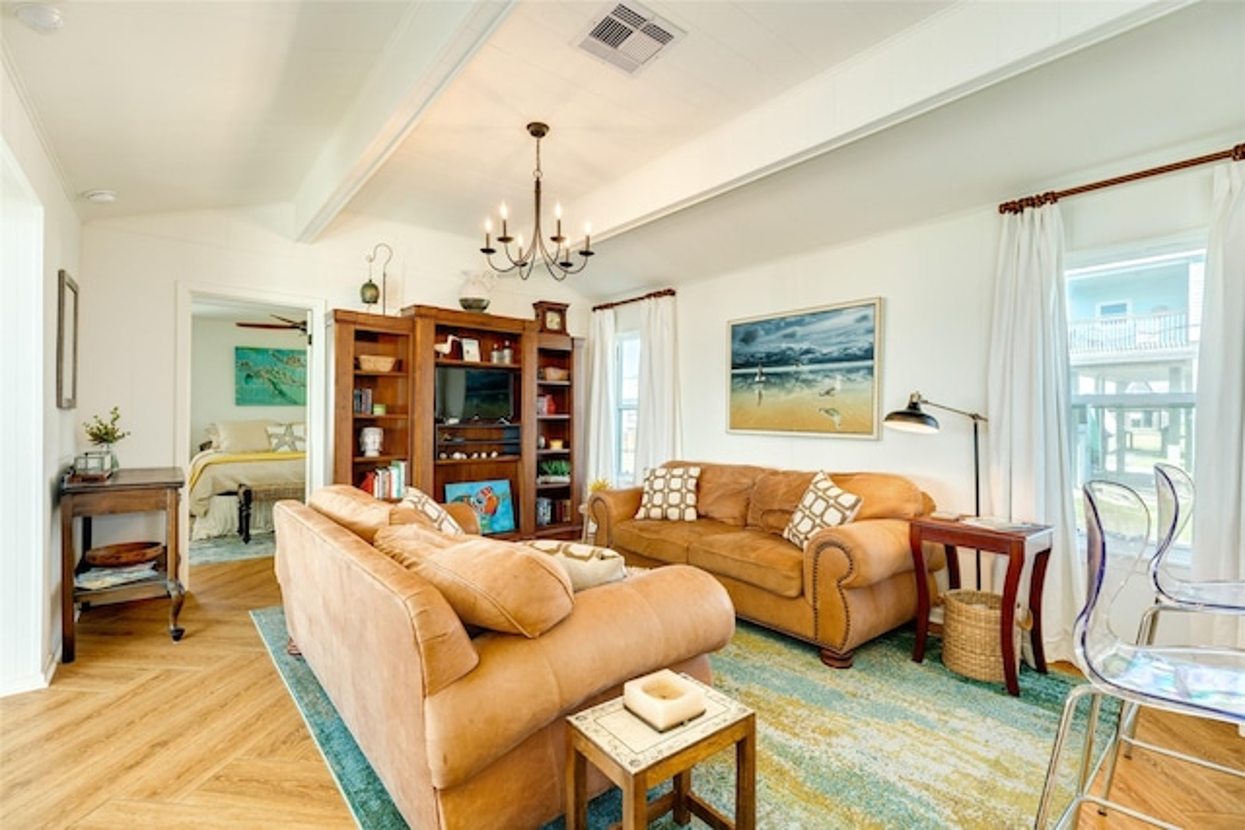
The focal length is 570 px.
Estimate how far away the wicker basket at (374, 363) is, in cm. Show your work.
Edge pixels: (357, 363), (396, 364)
Real span ≈ 29.2 cm
Apparent span = √((396 − 357)² + (364 − 363)²) = 39 px
Distance = focal length × real span ÷ apparent span = 570 × 29.2 ÷ 39 = 426.8 cm
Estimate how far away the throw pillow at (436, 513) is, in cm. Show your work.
Edge pixels: (404, 492), (463, 533)
Real span ≈ 32.2 cm
Apparent span = √((463 − 404)² + (533 − 492)²) = 72 px
Distance = focal length × real span ÷ apparent span = 570 × 32.2 ÷ 72 = 254.9 cm
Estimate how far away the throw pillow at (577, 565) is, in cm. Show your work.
Edge pixels: (529, 546), (623, 556)
Real span ≈ 30.8 cm
Apparent span = √((623 − 529)² + (556 − 546)²) = 95 px
Distance = focal length × real span ÷ apparent span = 570 × 30.8 ÷ 95 = 184.8 cm
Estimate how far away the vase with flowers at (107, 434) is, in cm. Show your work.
Edge pixels: (94, 414), (118, 469)
Real span ≈ 35.9 cm
Apparent span = √((118 − 94)² + (469 − 414)²) = 60 px
Distance = focal length × real span ÷ apparent span = 570 × 35.9 ÷ 60 = 341.1 cm
